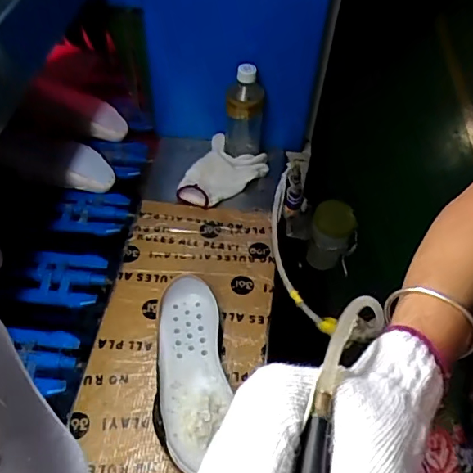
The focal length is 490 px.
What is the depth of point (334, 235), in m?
0.85
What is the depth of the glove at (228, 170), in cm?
80.1
